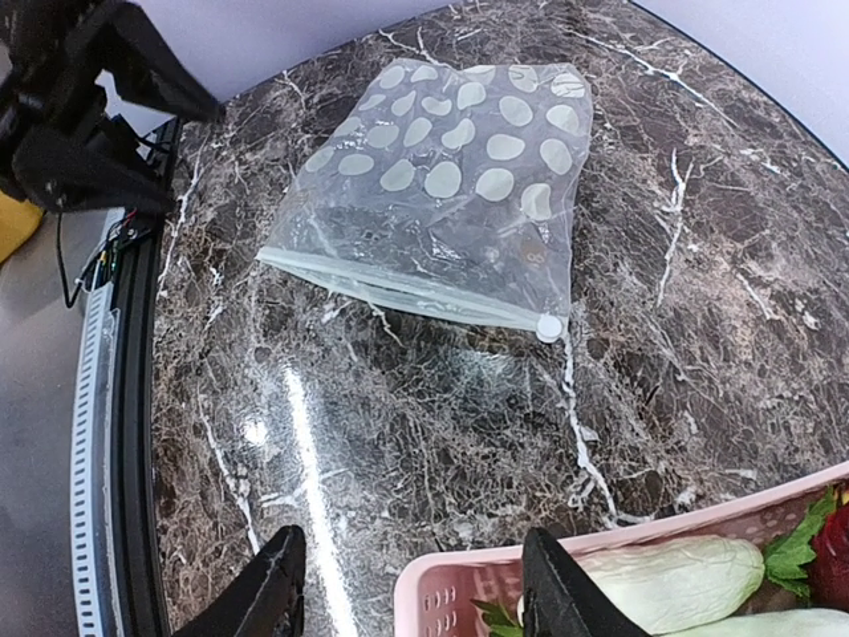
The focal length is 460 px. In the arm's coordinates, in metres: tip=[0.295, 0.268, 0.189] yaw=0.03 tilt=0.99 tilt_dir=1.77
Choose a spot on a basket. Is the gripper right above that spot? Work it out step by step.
Basket: at (438, 584)
Going straight down, the gripper lands at: (471, 553)
Error right in the picture ≈ -0.017 m
Error up in the picture ≈ -0.014 m
Picture right, in the arm's axes = (cos(yaw), sin(yaw)) = (cos(0.03), sin(0.03)) = (1.000, 0.030)
Picture up, in the arm's axes = (-sin(yaw), cos(yaw)) = (-0.030, 1.000)
Move = error right * picture right + error up * picture up = -0.017 * (1.000, 0.030) + (-0.014) * (-0.030, 1.000) = (-0.017, -0.015) m
Goal = tip + move = (0.295, 0.268) + (-0.017, -0.015) = (0.278, 0.253) m
Distance to move = sqrt((-0.017)^2 + (-0.015)^2) = 0.023 m
Lined up (within 0.02 m)? 0.023 >= 0.02, so no
